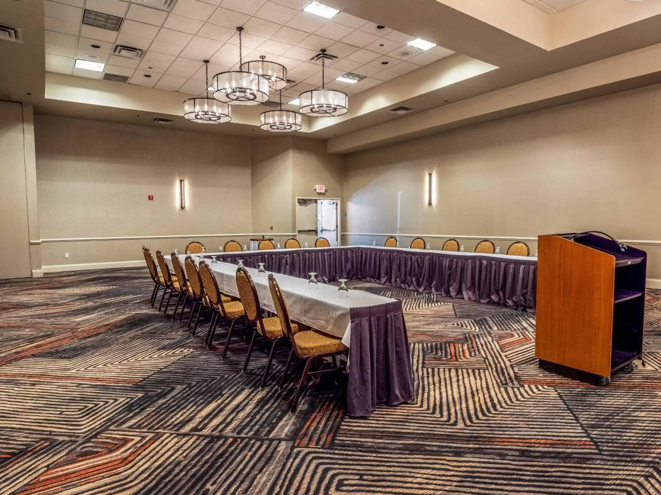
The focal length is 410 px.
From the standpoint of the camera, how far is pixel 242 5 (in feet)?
19.3

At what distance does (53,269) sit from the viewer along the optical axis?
10.3 meters

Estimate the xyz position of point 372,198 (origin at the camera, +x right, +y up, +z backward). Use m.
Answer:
(1.29, 1.51, -12.53)

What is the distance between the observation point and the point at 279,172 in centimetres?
1250

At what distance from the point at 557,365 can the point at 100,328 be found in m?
5.09

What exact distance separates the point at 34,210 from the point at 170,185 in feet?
11.5

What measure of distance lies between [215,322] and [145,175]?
8.51 meters

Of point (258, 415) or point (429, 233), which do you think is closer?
point (258, 415)

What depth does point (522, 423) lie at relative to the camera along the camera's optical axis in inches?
105

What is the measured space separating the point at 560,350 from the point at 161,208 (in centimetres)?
1090

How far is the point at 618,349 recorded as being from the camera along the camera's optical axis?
145 inches

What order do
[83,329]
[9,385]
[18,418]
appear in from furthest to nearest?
1. [83,329]
2. [9,385]
3. [18,418]

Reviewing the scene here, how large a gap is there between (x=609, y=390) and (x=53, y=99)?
1071 cm

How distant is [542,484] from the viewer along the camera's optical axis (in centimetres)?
205

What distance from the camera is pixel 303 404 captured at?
2935 millimetres

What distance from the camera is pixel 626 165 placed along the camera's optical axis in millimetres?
7215

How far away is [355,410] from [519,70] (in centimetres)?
685

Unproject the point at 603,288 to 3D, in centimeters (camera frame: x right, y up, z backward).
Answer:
(201, -30, -305)

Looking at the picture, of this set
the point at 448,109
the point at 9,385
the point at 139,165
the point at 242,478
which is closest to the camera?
the point at 242,478

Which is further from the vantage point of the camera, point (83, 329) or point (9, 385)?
point (83, 329)

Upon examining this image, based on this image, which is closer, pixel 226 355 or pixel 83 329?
pixel 226 355

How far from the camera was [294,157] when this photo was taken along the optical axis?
484 inches

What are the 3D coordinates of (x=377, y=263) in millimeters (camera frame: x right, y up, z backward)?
(982, -334, -8617)
